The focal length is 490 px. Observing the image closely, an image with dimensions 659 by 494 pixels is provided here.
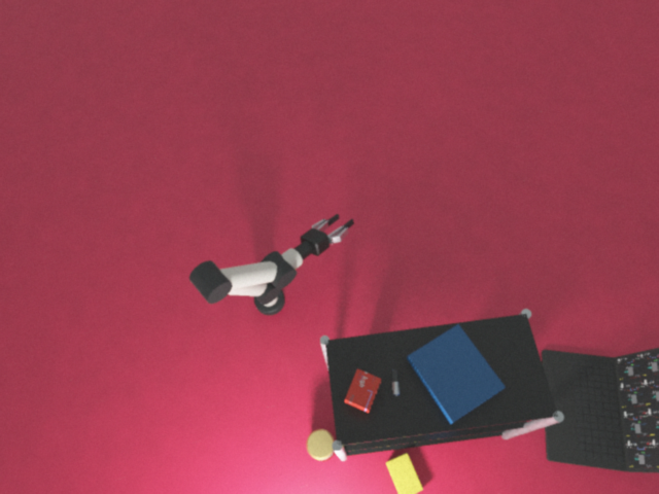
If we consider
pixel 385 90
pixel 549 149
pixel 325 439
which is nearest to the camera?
pixel 325 439

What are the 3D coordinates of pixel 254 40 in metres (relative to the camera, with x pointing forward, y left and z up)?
(2.099, 0.318, 0.879)

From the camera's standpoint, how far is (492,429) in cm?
117.8

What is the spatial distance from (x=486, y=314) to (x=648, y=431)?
1.634ft

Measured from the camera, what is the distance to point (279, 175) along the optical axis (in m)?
1.789

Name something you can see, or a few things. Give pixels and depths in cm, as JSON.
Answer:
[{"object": "sponge", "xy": [404, 474], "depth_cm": 130.2}, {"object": "laptop", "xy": [604, 410], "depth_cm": 137.0}, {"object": "box", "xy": [362, 390], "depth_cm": 100.6}]

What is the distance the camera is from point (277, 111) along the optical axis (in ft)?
6.302

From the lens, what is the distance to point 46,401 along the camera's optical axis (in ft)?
4.854

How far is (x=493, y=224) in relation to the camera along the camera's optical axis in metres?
1.653

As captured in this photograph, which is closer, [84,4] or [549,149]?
[549,149]

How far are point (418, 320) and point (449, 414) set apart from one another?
549mm

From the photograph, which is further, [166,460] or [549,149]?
[549,149]

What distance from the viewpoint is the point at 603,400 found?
1.379m

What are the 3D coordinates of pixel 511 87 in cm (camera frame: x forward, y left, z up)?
(190.6, -70.2, 61.5)

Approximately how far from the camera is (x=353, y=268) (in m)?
1.613

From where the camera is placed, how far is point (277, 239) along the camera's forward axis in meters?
1.676

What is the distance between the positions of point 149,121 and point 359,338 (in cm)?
133.7

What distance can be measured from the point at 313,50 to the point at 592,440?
1710 mm
